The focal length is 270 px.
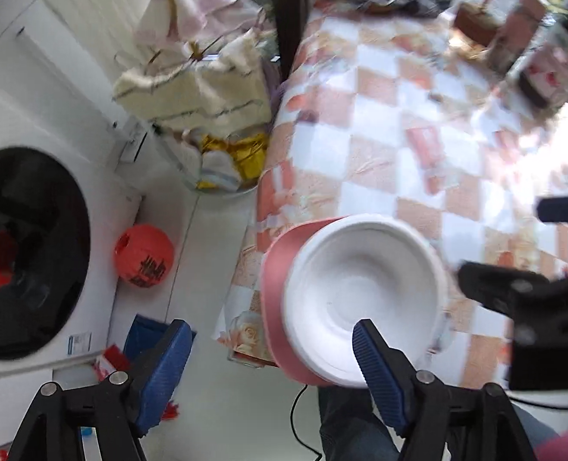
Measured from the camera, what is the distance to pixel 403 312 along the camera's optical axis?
21.1cm

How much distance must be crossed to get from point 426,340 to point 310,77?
336mm

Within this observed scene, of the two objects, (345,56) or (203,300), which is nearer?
(345,56)

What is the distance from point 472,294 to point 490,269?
1.7 cm

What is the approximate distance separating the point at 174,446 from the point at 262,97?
1.11 metres

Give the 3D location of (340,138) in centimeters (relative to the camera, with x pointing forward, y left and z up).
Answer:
(29.3, -6.6, 10.9)

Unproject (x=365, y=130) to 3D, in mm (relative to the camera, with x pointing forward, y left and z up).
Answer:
(297, -100, 123)

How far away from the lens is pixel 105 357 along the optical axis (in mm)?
596

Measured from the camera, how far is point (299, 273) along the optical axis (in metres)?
0.19

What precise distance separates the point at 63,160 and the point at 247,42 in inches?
19.40

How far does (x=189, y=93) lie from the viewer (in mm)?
386

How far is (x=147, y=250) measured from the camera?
0.67 meters

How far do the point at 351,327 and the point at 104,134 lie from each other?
1.02m

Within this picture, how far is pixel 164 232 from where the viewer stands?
76.7 centimetres

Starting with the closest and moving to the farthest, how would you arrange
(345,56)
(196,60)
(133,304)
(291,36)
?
(345,56) → (196,60) → (291,36) → (133,304)

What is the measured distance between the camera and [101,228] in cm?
64.0

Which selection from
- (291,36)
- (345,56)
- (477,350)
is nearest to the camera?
(477,350)

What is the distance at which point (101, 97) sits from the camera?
0.69m

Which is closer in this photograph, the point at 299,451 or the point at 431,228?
the point at 431,228

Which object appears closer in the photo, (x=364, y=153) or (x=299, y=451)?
(x=364, y=153)

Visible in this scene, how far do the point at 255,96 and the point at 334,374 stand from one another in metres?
0.47

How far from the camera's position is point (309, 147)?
28.9 centimetres

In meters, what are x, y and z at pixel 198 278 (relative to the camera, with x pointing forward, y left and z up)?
(0.800, 0.270, -0.151)
